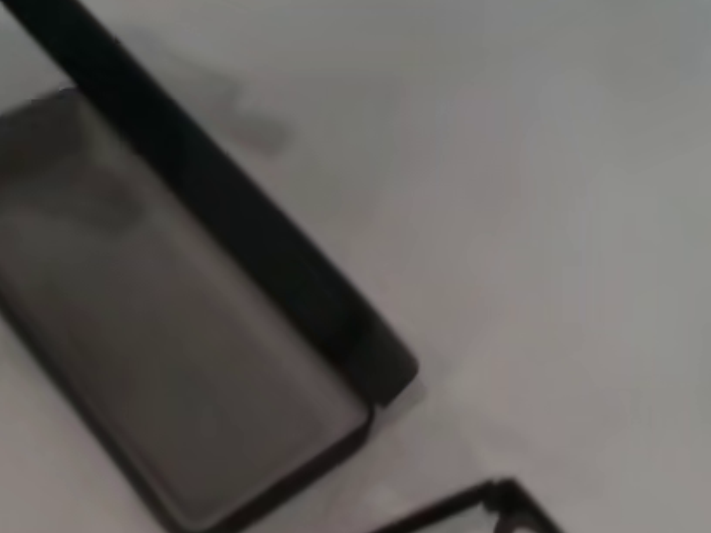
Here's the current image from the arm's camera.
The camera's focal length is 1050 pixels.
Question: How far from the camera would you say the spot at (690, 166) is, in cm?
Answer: approximately 37.8 centimetres

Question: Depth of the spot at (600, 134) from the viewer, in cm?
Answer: approximately 38.1 centimetres

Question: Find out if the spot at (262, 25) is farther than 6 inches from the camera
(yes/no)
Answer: yes

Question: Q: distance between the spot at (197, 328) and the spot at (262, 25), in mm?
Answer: approximately 137 millimetres

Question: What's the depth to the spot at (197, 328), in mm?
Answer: approximately 308 millimetres

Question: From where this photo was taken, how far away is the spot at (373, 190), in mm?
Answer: approximately 353 millimetres

